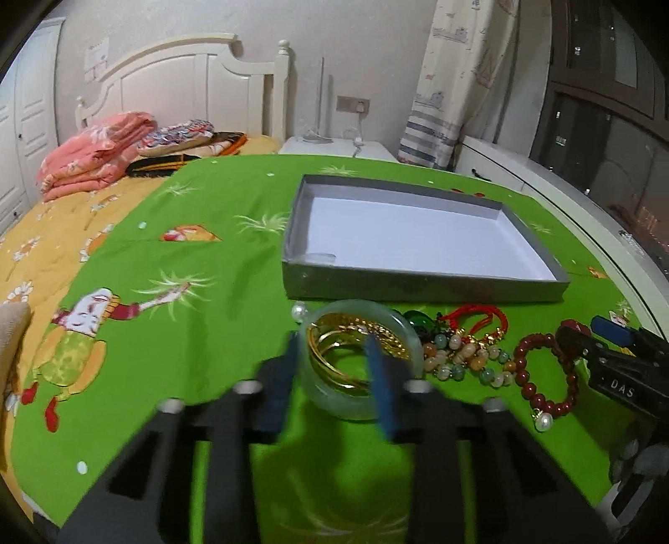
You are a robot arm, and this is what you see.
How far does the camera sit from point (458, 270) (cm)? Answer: 22.7 centimetres
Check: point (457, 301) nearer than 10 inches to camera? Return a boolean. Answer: True
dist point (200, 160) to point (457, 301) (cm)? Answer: 49.6 centimetres
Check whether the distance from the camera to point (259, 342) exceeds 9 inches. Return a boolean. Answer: False
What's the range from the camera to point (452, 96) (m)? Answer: 0.762 metres
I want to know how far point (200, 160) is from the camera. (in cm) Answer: 42.4 centimetres
